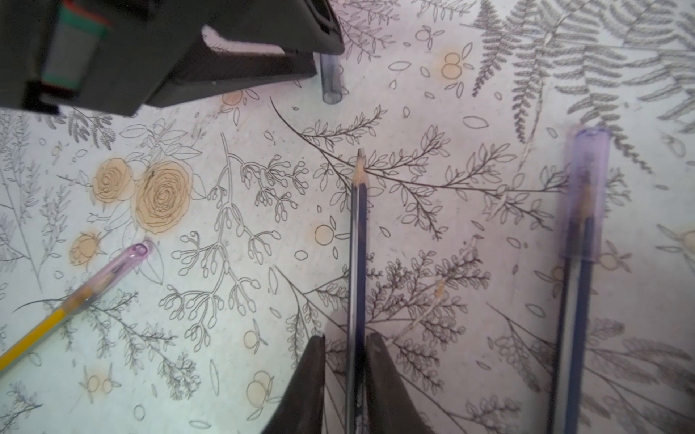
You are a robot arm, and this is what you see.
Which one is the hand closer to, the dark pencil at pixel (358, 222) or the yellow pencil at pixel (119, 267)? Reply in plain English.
the dark pencil
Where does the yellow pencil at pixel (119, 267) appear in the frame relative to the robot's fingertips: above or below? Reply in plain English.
In the frame, the yellow pencil at pixel (119, 267) is above the robot's fingertips.
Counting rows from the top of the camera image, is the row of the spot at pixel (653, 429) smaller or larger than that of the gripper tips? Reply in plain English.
The row number is larger for the spot at pixel (653, 429).
